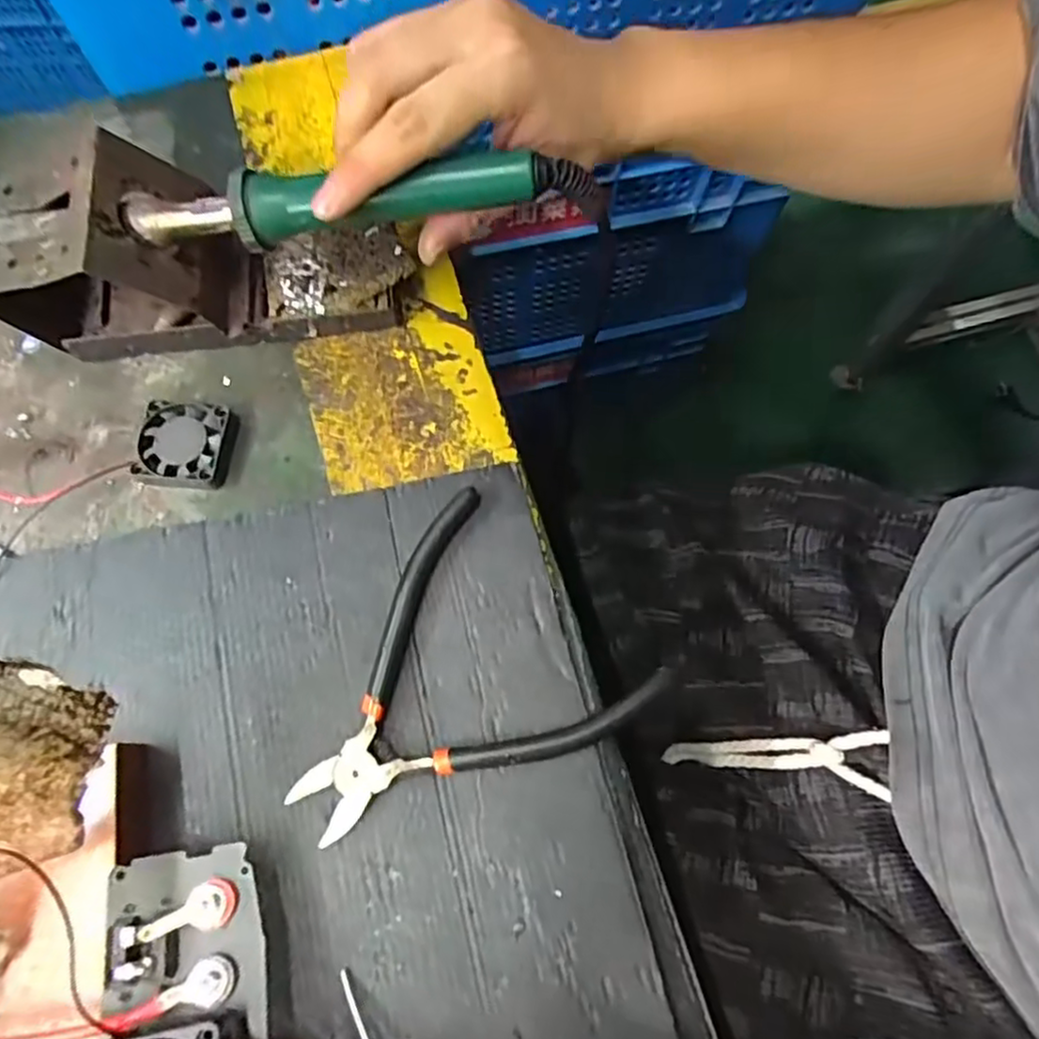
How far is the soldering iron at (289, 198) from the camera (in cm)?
29.0
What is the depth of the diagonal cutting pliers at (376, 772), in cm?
28.8
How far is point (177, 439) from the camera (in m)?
0.322
